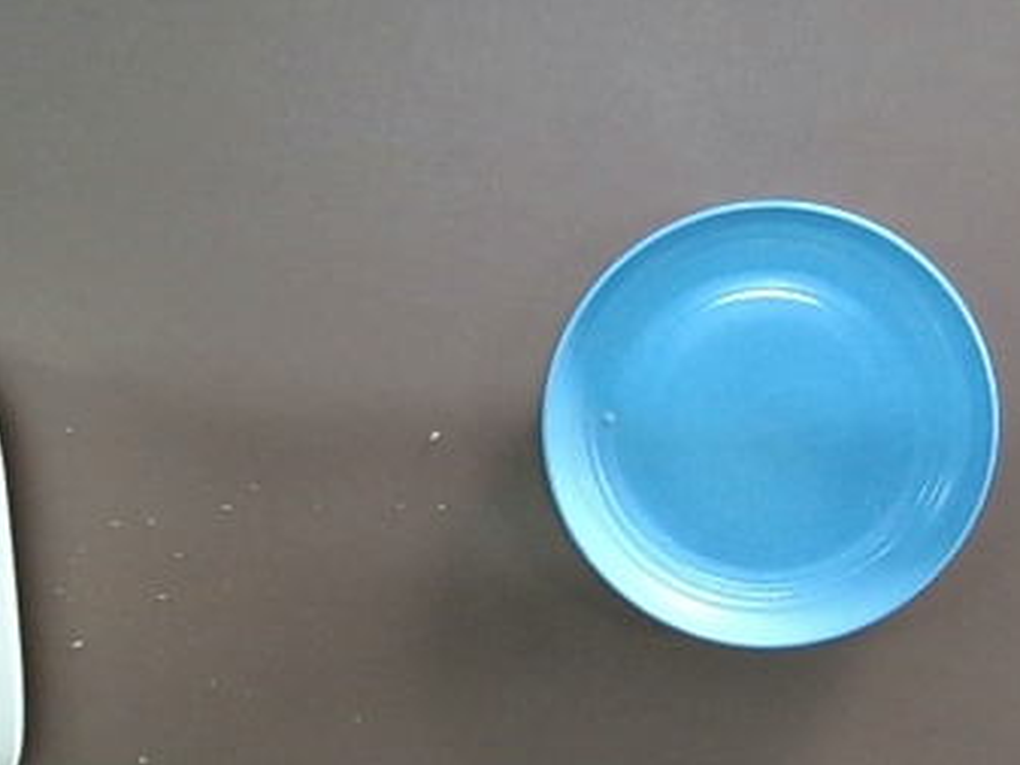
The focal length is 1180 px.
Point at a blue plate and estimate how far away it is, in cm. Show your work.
Location: (767, 400)
Edge pixels: (543, 424), (997, 424)
Span in pixels = 997 − 543 = 454 px
Physical span ≈ 19.7 cm
Distance = focal length × physical span ÷ span in pixels = 1180 × 19.7 ÷ 454 = 51.2 cm
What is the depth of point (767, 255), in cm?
51.2
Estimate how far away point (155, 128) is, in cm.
51.7
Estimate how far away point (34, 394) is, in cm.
53.4
